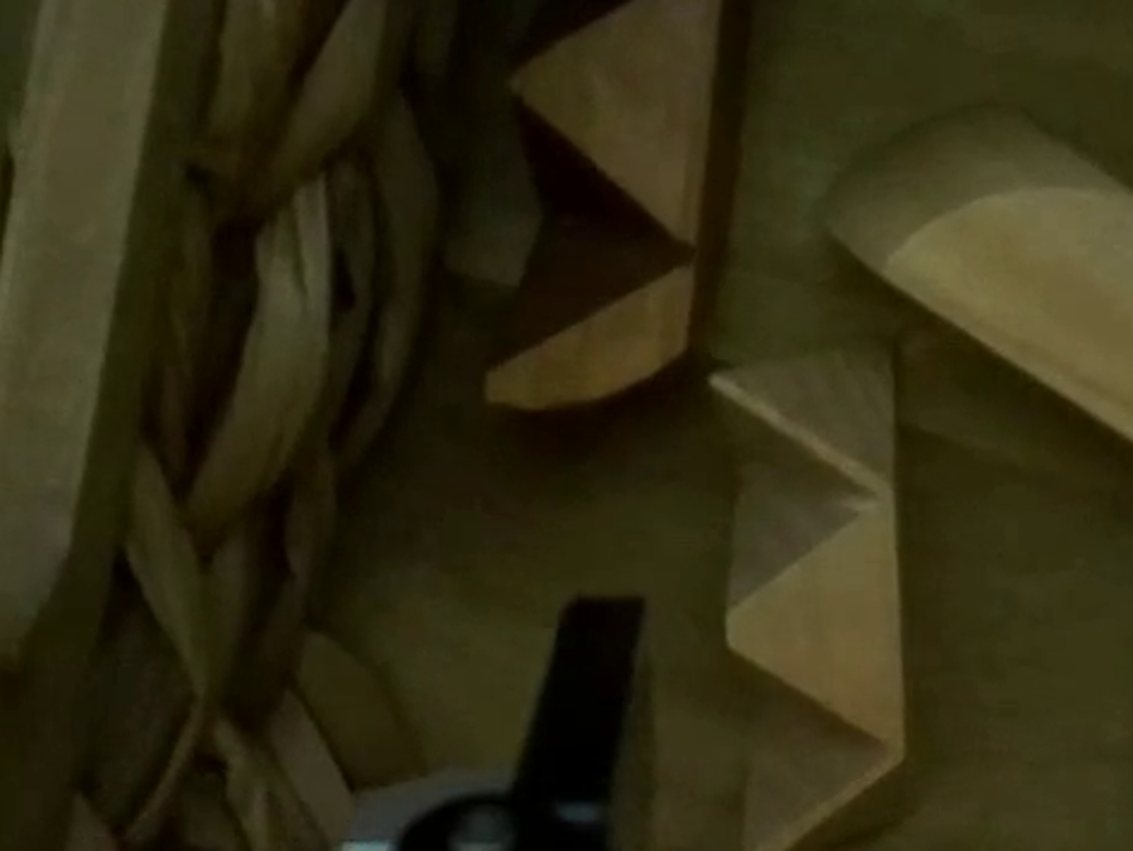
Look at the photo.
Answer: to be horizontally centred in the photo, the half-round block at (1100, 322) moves left.
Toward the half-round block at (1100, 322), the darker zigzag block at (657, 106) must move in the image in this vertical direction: down.
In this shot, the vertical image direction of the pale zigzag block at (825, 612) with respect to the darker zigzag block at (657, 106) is down.
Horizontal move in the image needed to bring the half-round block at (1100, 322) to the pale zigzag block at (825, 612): left.
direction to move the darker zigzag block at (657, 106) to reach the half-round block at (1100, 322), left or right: right
